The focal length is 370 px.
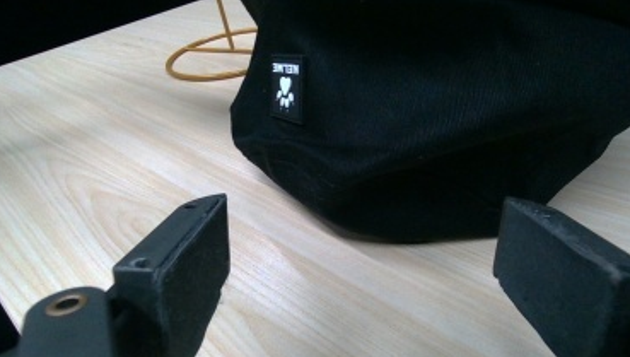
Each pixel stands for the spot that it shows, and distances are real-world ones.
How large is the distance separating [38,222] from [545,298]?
0.28 m

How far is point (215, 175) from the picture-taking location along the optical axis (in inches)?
9.87

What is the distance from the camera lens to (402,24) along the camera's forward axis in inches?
5.53

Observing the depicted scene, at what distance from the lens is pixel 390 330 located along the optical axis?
0.15 metres

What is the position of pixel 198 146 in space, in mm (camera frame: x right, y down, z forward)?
(-88, -24, 285)

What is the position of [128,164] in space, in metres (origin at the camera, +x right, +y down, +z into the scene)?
(-0.138, -0.010, 0.279)

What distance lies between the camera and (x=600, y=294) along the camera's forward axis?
0.208 ft

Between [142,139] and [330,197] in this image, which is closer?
[330,197]

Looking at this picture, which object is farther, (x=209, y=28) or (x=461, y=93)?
(x=209, y=28)

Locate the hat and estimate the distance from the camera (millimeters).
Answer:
[443,94], 137 millimeters

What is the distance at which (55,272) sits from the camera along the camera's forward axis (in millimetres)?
202

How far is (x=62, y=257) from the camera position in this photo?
210 millimetres

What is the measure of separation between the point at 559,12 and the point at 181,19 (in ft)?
2.01

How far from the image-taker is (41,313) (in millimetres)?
58

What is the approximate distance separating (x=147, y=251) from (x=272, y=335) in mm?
100

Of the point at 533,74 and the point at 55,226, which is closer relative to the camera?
the point at 533,74

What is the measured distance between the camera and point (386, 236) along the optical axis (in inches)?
6.99

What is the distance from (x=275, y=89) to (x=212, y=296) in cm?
12.4
